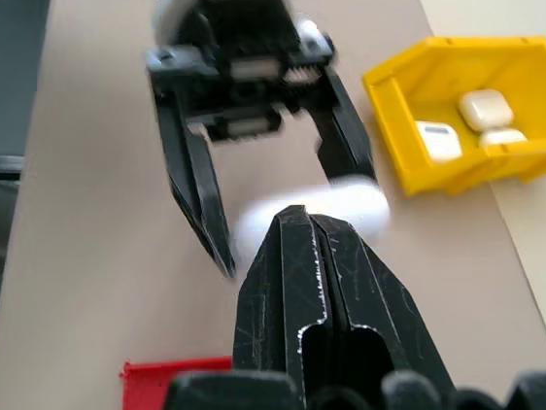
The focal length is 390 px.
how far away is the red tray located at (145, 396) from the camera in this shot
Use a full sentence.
The picture puts the red tray located at (145, 396) at a depth of 22.2 cm.

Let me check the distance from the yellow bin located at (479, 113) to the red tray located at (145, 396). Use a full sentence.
A straight line from the yellow bin located at (479, 113) to the red tray located at (145, 396) would be 35.9 cm long.

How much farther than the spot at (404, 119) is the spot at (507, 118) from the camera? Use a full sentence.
The depth of the spot at (507, 118) minus the depth of the spot at (404, 119) comes out to 5.2 cm.

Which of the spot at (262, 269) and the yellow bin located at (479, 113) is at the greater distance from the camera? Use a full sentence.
Comparing how far the spot at (262, 269) and the yellow bin located at (479, 113) are from the camera, the farther is the yellow bin located at (479, 113).

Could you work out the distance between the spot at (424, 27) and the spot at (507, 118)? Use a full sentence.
The distance of the spot at (424, 27) from the spot at (507, 118) is about 14.3 cm.

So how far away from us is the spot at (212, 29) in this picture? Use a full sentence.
The spot at (212, 29) lies at roughly 13.9 cm from the camera.

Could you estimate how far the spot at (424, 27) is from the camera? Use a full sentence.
Relative to the camera, the spot at (424, 27) sits at a depth of 42.0 cm.

